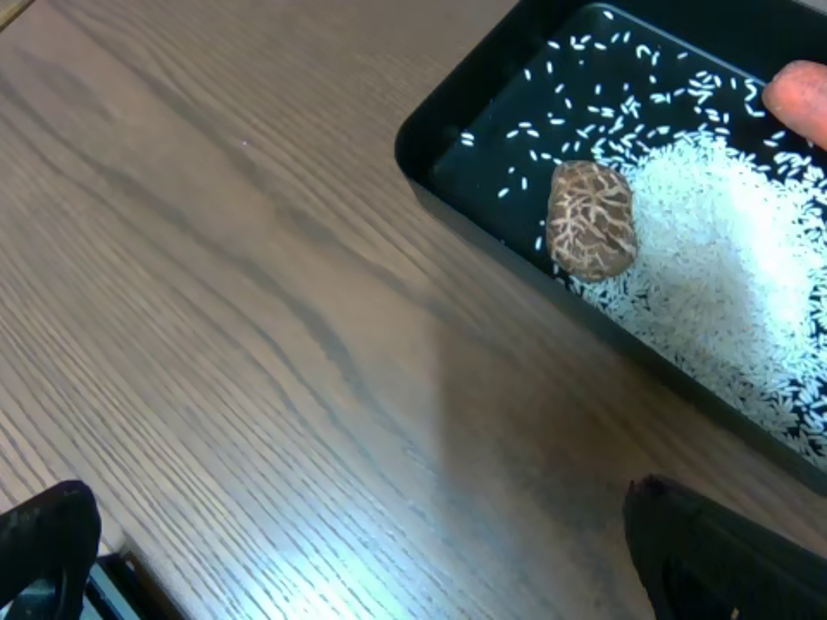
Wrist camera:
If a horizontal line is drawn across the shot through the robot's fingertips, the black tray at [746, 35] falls above it.
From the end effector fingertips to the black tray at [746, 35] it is 12.9 in.
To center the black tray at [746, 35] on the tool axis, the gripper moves 7.8 in right and 2.9 in up.
